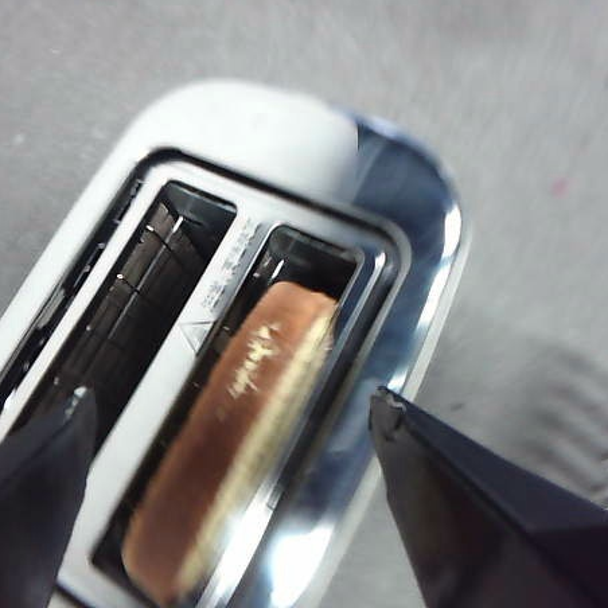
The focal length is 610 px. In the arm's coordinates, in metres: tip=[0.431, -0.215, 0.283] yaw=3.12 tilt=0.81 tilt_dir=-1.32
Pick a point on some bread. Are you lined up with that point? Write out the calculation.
Bread: pixel (238, 433)
Where the gripper would land if lowered straight down: (301, 459)
Offset right in the image ≈ -0.011 m
Offset up in the image ≈ 0.002 m
Image right, in the arm's axes = (cos(yaw), sin(yaw)) = (cos(3.12), sin(3.12)) = (-1.000, 0.022)
Image up, in the arm's axes = (-sin(yaw), cos(yaw)) = (-0.022, -1.000)
Move = offset right × image right + offset up × image up = -0.011 × (-1.000, 0.022) + 0.002 × (-0.022, -1.000) = (0.011, -0.002) m
Goal = tip + move = (0.431, -0.215) + (0.011, -0.002) = (0.442, -0.217) m
Distance to move = √(0.011² + (-0.002)²) = 0.011 m
Lined up (within 0.02 m)? 0.011 < 0.02, so yes
